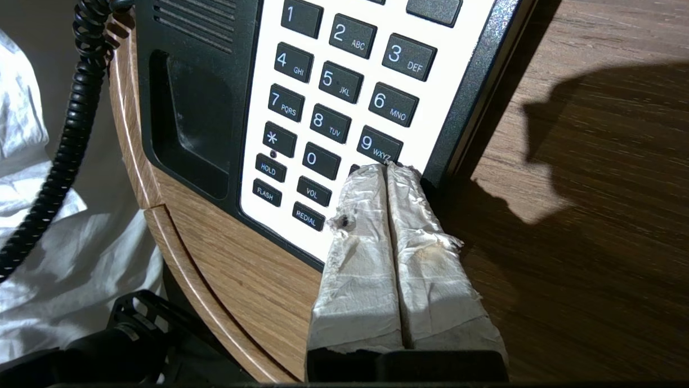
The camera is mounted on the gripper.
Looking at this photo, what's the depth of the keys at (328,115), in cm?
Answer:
about 13 centimetres
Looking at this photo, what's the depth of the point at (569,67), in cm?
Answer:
about 12 centimetres
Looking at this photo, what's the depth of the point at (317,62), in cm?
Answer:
about 13 centimetres
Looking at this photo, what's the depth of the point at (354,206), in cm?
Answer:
about 10 centimetres
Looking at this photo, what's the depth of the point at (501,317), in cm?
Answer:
about 15 centimetres
